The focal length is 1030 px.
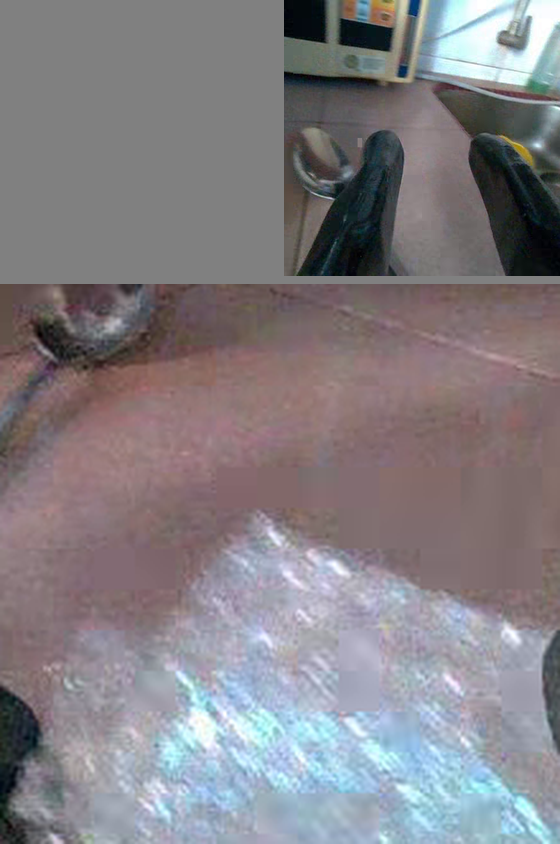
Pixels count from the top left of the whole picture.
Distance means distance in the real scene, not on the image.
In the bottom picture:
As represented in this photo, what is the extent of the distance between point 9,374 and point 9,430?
40 millimetres

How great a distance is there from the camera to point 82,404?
0.311 m

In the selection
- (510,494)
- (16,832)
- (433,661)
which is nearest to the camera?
(433,661)

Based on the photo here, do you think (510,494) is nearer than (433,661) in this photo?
No

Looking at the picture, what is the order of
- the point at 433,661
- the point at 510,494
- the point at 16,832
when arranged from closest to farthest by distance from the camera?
the point at 433,661, the point at 16,832, the point at 510,494

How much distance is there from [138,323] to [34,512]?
11.7cm

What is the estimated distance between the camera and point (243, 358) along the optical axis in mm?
352

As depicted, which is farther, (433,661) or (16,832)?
(16,832)

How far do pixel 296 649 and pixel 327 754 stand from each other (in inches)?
0.61

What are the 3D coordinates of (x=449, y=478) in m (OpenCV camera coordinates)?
(0.046, -0.024, 0.296)

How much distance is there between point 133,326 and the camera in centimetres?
34.9

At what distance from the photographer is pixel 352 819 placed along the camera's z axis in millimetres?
131

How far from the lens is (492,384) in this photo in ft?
1.157

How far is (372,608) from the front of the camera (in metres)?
0.145

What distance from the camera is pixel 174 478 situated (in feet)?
0.920

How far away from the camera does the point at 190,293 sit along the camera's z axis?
1.307 feet

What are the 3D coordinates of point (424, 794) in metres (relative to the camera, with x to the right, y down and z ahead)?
(0.017, 0.029, 0.131)

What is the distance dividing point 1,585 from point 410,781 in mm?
131

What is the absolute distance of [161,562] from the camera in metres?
0.247

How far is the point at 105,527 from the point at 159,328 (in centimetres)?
13.2

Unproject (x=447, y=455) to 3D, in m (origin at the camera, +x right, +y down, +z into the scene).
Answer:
(0.047, -0.032, 0.308)

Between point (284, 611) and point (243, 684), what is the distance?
12 millimetres
